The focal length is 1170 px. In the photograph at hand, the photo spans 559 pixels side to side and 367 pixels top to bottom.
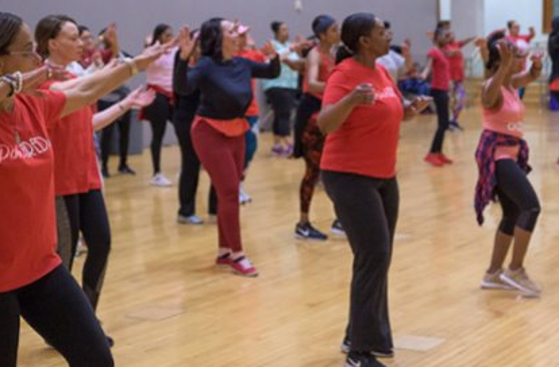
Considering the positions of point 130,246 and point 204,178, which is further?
point 204,178

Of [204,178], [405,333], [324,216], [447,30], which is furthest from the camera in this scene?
[447,30]

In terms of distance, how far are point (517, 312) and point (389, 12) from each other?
14695mm

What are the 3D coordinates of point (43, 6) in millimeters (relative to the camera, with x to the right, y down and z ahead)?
(-2771, -2088, 13828)

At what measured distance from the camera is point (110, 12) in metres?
14.8

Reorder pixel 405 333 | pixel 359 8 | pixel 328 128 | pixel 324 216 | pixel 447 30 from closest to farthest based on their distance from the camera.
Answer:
pixel 328 128 → pixel 405 333 → pixel 324 216 → pixel 447 30 → pixel 359 8

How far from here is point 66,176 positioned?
530 cm

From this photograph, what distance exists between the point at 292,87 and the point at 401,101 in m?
10.1

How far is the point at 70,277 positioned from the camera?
3.46 m

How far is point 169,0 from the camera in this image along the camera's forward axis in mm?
15758

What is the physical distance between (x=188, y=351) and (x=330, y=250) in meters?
2.76

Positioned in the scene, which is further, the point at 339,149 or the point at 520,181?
the point at 520,181

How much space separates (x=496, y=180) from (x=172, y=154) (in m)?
8.75

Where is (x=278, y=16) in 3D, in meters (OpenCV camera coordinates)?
(-0.01, -2.55, 17.91)

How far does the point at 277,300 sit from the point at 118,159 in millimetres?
7652

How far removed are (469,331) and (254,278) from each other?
183 cm

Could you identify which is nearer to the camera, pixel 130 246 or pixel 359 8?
pixel 130 246

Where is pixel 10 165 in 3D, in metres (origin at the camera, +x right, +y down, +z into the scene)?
(-0.75, -0.05, 3.27)

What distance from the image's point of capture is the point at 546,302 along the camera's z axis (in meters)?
6.64

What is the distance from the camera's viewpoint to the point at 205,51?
7572 mm

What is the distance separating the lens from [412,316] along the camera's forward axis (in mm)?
6384

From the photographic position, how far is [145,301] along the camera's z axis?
6874 millimetres

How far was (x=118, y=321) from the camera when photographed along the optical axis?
21.0 feet
